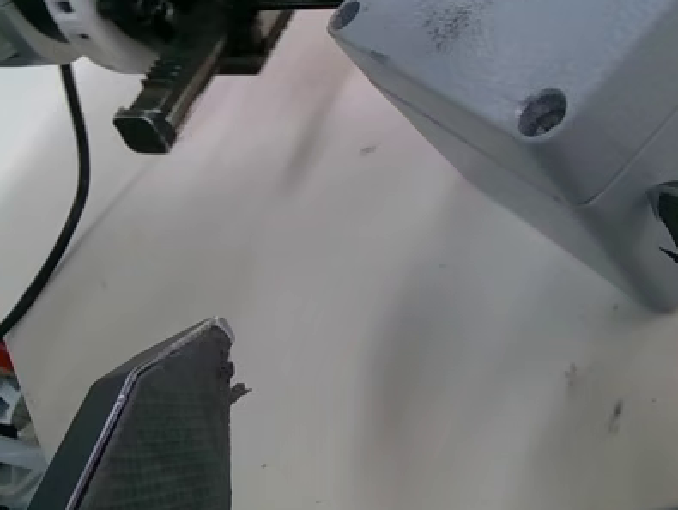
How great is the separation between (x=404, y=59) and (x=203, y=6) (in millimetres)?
73

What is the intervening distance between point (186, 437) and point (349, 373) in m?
0.07

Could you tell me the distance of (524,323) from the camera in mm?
134

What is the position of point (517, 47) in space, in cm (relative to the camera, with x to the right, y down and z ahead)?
(2.5, -2.9, 9.3)

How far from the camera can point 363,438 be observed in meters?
0.14

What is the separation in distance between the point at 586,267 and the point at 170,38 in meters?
0.11

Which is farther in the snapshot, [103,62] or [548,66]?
[103,62]

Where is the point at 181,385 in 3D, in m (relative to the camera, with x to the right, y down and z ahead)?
(-0.020, 0.017, 0.090)

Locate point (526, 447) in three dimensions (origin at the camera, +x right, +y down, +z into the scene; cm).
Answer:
(3.3, 3.4, 11.9)

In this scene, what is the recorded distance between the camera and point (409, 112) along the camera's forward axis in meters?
0.13

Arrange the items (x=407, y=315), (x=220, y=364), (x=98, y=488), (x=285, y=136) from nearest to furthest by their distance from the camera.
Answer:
(x=98, y=488), (x=220, y=364), (x=407, y=315), (x=285, y=136)

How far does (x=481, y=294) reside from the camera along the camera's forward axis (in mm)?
144

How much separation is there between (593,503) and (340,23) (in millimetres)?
95

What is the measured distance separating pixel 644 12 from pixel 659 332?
62 millimetres

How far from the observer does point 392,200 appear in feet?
0.57

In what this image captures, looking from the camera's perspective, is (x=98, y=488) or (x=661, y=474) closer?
(x=98, y=488)

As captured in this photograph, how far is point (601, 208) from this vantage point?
9.4 centimetres

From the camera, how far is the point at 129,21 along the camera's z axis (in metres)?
0.16

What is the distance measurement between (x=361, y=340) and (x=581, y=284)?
49 millimetres

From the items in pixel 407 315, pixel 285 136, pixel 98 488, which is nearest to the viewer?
pixel 98 488

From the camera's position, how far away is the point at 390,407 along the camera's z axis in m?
0.14

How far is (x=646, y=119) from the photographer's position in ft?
0.28

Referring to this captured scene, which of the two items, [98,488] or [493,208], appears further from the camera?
[493,208]
